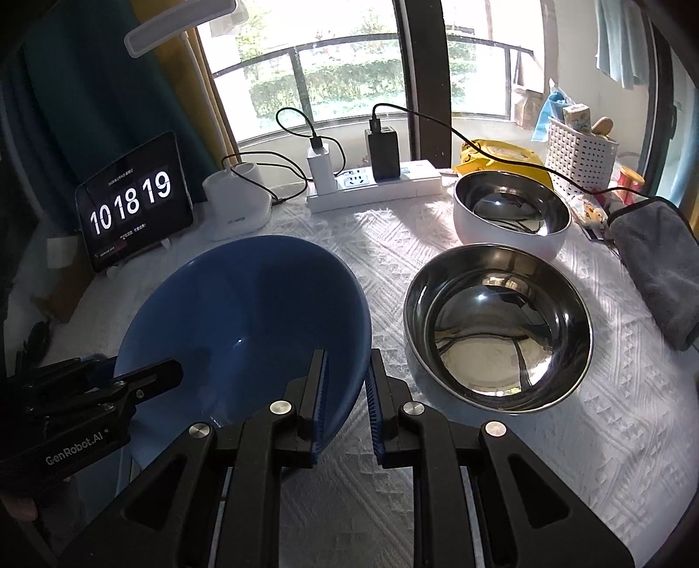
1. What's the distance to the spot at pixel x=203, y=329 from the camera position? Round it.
7 inches
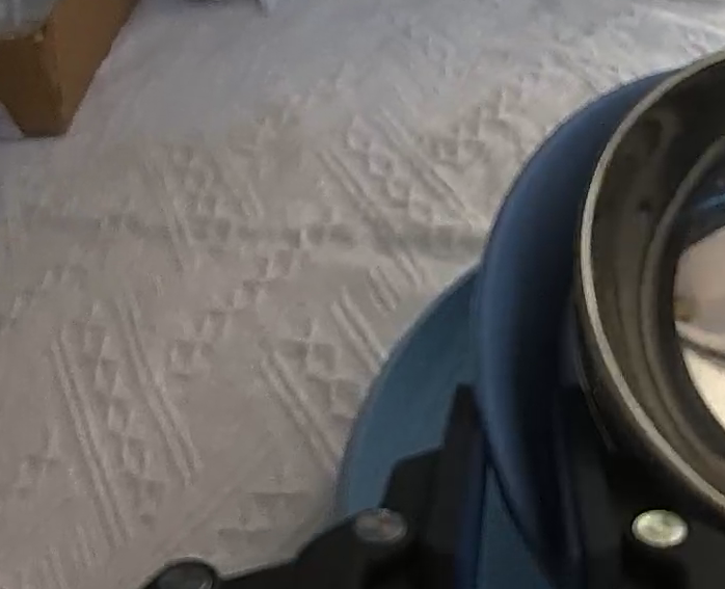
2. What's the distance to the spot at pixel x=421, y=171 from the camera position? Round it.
11 inches
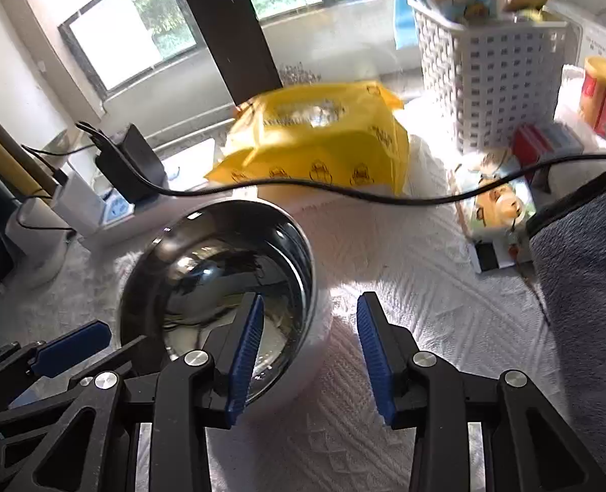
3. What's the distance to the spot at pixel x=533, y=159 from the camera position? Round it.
6 inches
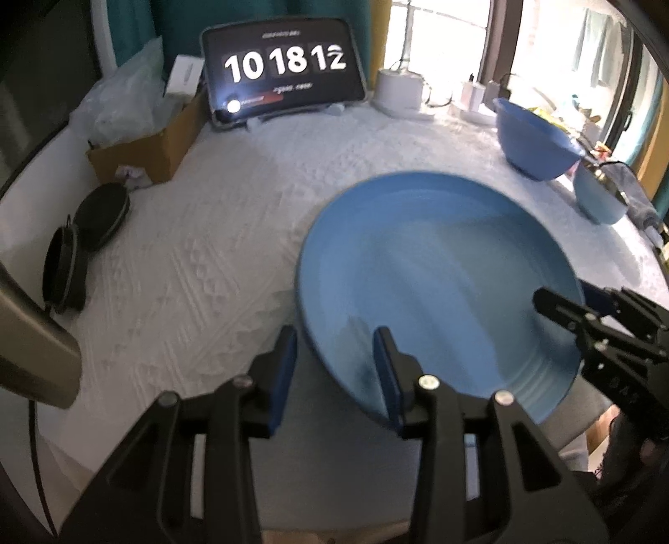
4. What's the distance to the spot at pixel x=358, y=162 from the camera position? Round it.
10 inches
